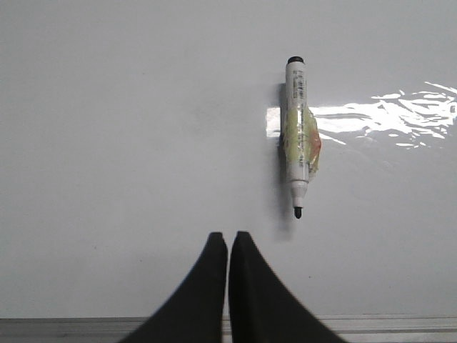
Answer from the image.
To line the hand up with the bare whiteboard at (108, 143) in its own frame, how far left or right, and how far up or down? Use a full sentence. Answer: In the gripper frame, pointing the fingers straight at the bare whiteboard at (108, 143) calls for a shift of 10 cm left and 2 cm down.
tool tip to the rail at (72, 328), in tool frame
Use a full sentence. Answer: In gripper coordinates, the offset from the fingertips to the rail at (72, 328) is 11 cm left, 13 cm down and 9 cm forward.
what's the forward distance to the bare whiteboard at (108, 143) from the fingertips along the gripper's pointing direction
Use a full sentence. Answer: The axial distance from the jaws to the bare whiteboard at (108, 143) is 19 cm.
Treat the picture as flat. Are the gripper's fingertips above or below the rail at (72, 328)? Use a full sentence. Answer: The gripper's fingertips appear above the rail at (72, 328) in the picture.
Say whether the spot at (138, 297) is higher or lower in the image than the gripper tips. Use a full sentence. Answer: In the image, the spot at (138, 297) appears lower than the gripper tips.
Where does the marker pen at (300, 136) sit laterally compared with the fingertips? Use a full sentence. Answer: The left/right displacement of the marker pen at (300, 136) relative to the tool tip is 5 cm right.
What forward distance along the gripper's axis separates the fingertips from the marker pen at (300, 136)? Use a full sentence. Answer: Along the gripper's pointing direction, the marker pen at (300, 136) lies ahead of the fingertips by 15 cm.
